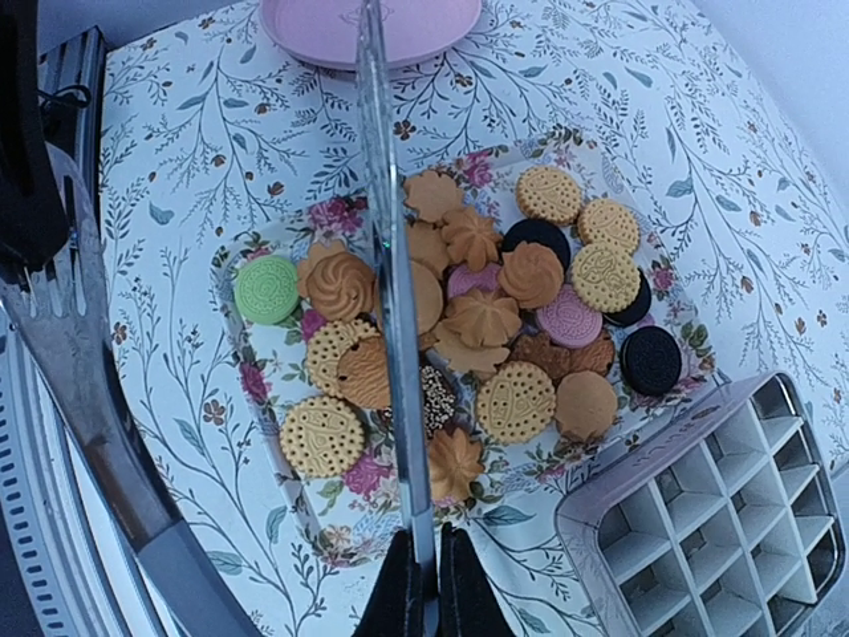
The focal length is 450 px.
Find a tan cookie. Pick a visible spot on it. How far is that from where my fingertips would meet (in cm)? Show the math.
Where the fingertips would meet: at (432, 547), depth ~ 9.3 cm
Tan cookie: at (514, 404), depth ~ 24.8 cm
Forward = object depth - fingertip depth = 24.8 - 9.3 = 15.5 cm
Right of the fingertips ~ 4.8 cm
Down from the fingertips ~ -0.3 cm
Straight-line distance = sqrt(forward**2 + right**2 + down**2) = sqrt(15.5**2 + 4.8**2 + (-0.3)**2) = 16.2 cm
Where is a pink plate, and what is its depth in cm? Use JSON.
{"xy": [316, 29], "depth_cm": 34.0}
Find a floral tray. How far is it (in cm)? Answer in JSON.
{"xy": [349, 514], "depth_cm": 24.2}
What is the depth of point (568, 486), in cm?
25.8
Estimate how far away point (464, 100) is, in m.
0.334
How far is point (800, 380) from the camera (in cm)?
29.2
